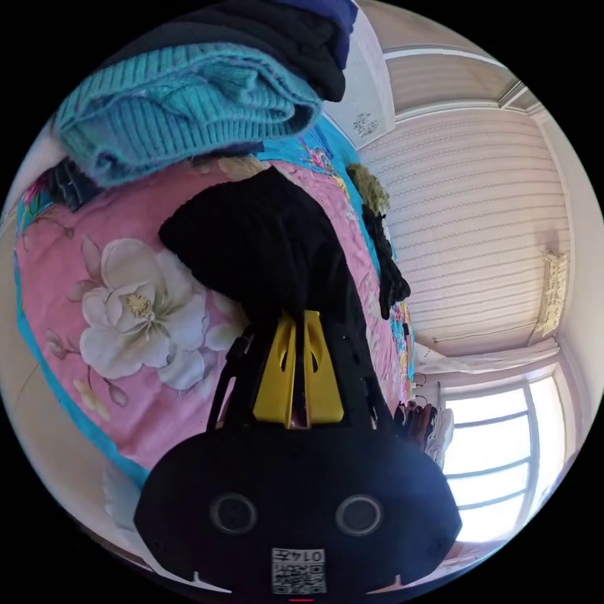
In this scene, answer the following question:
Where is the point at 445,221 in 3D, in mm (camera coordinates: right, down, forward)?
(1421, -882, 1326)

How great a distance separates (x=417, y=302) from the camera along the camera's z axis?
6.233ft

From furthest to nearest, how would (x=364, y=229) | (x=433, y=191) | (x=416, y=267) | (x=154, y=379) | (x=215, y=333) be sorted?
(x=416, y=267) > (x=433, y=191) > (x=364, y=229) > (x=215, y=333) > (x=154, y=379)

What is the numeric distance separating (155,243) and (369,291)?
0.647 m

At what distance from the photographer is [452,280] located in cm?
157.1

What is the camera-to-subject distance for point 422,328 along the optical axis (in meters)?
2.011

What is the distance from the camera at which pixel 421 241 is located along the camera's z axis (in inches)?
61.40

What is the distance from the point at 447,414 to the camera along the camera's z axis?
2.234 feet

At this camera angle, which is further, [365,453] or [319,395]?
[319,395]

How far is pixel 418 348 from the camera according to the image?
1.998 metres

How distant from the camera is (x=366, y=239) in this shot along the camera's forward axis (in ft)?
2.553

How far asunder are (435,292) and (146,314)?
2.323 metres

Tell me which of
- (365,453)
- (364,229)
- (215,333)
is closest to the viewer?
(365,453)

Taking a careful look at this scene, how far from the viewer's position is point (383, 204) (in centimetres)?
107.1

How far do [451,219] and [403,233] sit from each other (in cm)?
54.8

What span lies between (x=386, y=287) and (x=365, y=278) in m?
0.261

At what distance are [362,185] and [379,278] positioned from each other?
626 millimetres

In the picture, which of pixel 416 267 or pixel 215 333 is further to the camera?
pixel 416 267

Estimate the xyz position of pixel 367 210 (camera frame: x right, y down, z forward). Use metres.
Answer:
(0.355, -0.561, 0.891)

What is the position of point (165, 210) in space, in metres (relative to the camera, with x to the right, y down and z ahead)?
(-0.137, -0.096, 0.125)

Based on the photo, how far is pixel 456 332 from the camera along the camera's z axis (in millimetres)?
1800

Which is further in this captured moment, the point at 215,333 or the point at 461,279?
the point at 461,279

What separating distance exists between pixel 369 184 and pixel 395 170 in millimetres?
807
